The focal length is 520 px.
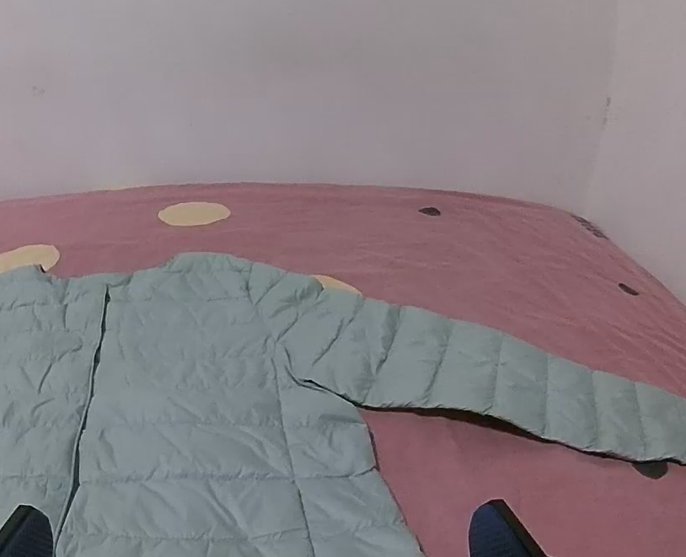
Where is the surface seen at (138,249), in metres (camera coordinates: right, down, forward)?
(-0.270, -0.045, 0.660)

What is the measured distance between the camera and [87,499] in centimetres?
27.9

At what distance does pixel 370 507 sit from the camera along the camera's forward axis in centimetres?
31.5

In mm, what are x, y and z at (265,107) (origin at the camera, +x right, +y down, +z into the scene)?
(-128, -305, 880)

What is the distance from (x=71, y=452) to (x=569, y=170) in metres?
1.033

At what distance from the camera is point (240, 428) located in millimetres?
367

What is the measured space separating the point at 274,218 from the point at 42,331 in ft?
1.318

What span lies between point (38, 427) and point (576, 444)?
1.416 ft

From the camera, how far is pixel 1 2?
2.278 feet

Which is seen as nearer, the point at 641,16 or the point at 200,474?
the point at 200,474

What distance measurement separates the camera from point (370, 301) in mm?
558

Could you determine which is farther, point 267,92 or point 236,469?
point 267,92

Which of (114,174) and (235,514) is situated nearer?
(235,514)

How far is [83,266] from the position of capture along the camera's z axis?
60.6cm

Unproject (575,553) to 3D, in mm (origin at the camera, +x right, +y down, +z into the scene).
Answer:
(167, 177, 295)

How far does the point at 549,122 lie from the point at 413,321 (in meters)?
0.668

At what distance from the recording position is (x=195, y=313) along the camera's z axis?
51.1 cm

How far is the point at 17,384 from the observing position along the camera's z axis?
0.372 m

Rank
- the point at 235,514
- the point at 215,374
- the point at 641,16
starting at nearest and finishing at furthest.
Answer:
1. the point at 235,514
2. the point at 215,374
3. the point at 641,16

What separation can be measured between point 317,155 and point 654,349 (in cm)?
64.1

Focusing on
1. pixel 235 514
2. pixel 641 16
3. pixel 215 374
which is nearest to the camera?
pixel 235 514

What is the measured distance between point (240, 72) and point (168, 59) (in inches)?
4.95

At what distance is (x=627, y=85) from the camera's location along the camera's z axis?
2.895ft
